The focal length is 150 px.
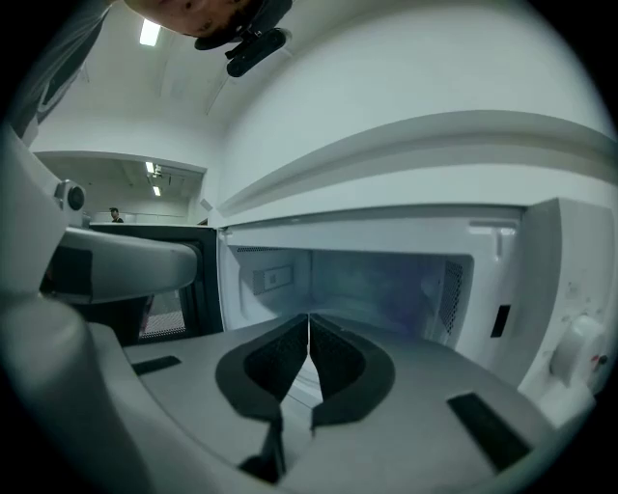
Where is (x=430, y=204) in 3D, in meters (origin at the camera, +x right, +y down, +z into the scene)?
(0.069, -0.024, 0.068)

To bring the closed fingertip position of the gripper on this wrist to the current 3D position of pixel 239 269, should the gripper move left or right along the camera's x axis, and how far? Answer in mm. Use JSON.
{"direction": "left", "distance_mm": 112}

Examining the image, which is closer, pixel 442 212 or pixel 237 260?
pixel 442 212

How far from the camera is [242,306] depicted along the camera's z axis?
24.5 cm

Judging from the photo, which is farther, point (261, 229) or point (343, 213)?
point (261, 229)

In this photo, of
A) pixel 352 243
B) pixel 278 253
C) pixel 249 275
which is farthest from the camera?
pixel 278 253

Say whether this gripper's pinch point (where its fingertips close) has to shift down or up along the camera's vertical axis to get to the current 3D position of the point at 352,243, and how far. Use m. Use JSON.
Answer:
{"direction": "up", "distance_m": 0.055}

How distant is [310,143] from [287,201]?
43.4 centimetres

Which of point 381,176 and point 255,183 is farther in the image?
point 255,183

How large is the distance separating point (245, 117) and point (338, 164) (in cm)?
154.2

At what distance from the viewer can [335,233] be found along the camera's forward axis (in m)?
0.105

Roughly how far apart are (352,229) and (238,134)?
209.4cm

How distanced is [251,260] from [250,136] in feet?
4.950

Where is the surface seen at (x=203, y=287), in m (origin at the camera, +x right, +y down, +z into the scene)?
(-0.161, 0.062, 0.188)

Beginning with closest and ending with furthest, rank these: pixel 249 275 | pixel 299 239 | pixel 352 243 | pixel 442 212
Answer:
pixel 442 212
pixel 352 243
pixel 299 239
pixel 249 275

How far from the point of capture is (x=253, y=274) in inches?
11.12

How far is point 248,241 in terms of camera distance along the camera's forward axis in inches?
6.66

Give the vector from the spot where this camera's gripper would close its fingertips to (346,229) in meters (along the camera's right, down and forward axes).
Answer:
(0.032, -0.065, -0.006)

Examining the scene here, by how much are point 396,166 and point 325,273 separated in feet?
1.854

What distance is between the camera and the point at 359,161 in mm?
659

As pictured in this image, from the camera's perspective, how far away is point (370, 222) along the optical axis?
90mm

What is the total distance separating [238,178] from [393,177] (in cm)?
137.9

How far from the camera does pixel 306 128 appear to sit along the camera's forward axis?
0.707 metres

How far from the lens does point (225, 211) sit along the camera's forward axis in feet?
6.114

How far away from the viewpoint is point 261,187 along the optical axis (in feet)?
3.902

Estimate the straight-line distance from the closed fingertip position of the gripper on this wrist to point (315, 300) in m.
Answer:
0.320

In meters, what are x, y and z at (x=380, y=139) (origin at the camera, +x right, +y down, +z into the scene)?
(0.316, -0.476, 0.527)
